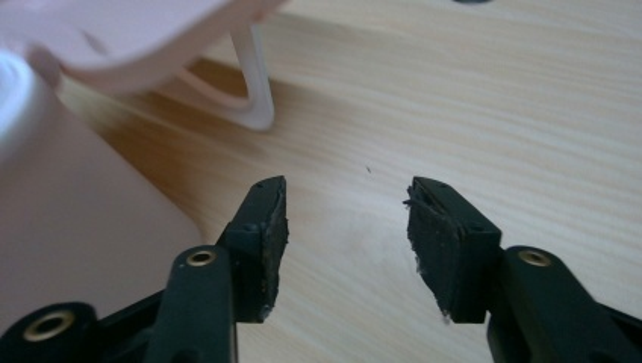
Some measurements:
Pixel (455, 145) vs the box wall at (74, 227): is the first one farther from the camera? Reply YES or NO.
YES.

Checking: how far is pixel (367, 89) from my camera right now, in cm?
25.5 centimeters.

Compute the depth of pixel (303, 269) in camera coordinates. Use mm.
190 millimeters.

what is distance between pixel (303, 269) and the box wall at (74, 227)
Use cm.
11.2 centimeters.

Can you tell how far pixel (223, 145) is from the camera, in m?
0.248 meters.

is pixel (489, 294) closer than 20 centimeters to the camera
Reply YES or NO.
YES.

